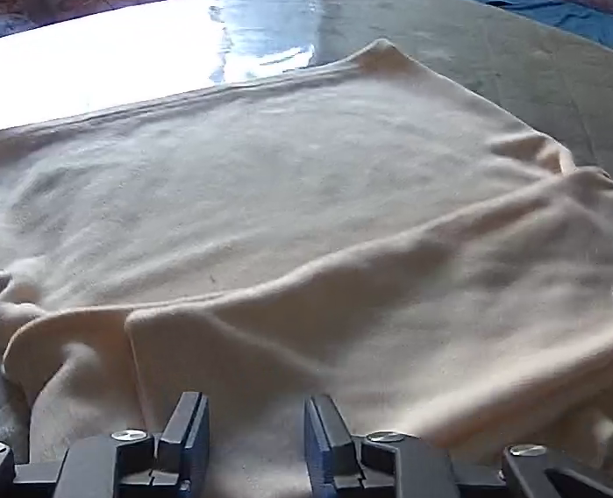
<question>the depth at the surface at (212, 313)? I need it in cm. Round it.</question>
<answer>The depth is 20 centimeters.</answer>
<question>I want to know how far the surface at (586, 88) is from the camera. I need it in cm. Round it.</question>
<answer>Roughly 44 centimeters from the viewpoint.</answer>
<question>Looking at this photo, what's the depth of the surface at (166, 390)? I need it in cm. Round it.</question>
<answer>I'd say 18 centimeters.</answer>
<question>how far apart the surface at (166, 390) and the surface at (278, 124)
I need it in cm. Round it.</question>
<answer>Approximately 21 centimeters.</answer>
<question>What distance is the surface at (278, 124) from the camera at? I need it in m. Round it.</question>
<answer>The depth is 0.35 meters.</answer>
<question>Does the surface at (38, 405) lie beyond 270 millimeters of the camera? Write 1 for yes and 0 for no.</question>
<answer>0</answer>
